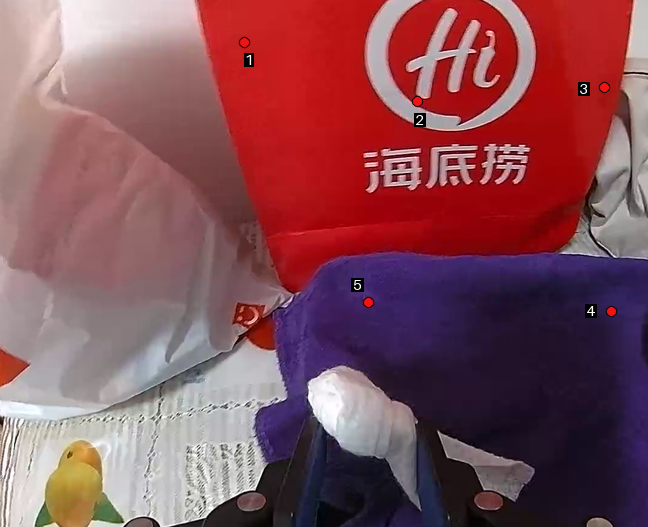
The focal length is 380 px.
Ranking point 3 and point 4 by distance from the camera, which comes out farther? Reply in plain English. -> The farther one is point 4.
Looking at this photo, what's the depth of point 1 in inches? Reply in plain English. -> 5.8 inches from the camera.
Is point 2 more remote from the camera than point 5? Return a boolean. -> false
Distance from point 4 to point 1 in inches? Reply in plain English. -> They're about 10.8 inches apart.
